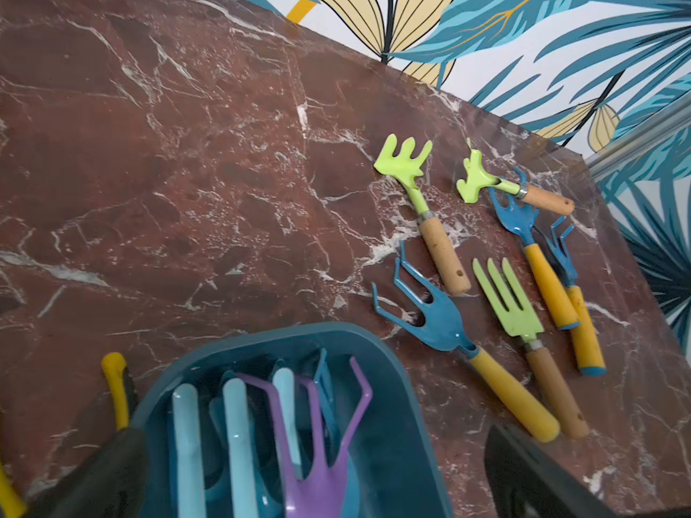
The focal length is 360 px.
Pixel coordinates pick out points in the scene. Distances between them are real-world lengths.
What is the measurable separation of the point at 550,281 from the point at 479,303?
120 mm

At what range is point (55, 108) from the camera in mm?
250

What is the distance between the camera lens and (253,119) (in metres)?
0.350

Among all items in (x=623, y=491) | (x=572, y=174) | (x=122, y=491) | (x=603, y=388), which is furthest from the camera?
(x=572, y=174)

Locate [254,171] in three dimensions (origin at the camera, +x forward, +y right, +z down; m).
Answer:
(0.325, -0.086, -0.077)

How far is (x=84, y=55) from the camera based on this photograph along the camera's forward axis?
0.280 meters

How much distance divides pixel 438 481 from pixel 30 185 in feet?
1.026

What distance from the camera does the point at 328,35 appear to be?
47.9 centimetres

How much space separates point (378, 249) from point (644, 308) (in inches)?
20.13

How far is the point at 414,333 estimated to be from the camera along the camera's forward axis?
32.7 cm

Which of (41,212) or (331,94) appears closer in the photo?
(41,212)

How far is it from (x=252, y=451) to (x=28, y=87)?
0.961 ft

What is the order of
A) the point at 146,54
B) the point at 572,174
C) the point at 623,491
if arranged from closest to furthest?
the point at 146,54 → the point at 623,491 → the point at 572,174

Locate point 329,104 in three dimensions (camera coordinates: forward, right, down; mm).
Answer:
(422, -21, -174)

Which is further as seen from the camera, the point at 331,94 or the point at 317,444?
the point at 331,94

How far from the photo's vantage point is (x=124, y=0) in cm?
32.4

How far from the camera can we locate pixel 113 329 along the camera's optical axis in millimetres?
218

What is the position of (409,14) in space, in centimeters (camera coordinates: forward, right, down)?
(47.6, 8.4, -30.8)

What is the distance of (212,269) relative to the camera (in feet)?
0.877

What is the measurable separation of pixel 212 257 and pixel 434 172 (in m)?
0.318

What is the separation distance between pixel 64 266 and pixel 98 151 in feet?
0.295

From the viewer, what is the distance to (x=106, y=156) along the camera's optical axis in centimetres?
25.7

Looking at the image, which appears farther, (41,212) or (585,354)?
(585,354)
